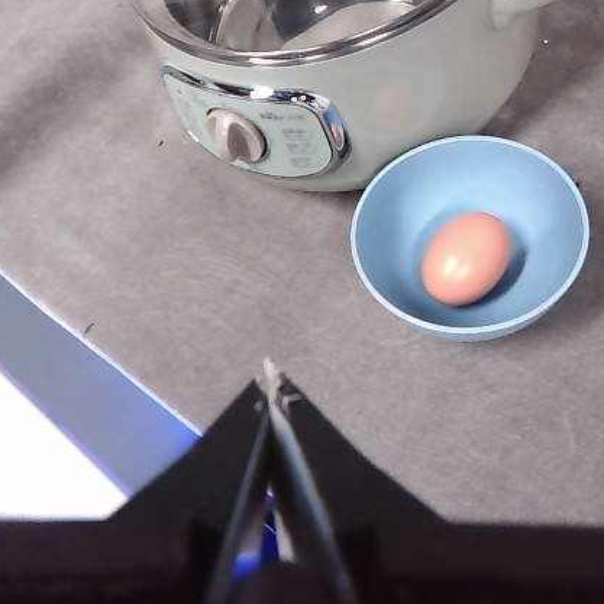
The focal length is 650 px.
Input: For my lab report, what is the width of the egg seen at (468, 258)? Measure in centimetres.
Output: Looks like 5.7 cm.
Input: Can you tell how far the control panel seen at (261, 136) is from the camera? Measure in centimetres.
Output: 37.8 cm, roughly.
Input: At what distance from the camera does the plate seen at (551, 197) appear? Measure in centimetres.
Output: That's 35.7 cm.
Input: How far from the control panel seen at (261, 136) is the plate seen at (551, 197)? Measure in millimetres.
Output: Around 164 mm.
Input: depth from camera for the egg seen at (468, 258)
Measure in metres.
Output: It's roughly 0.356 m from the lens.
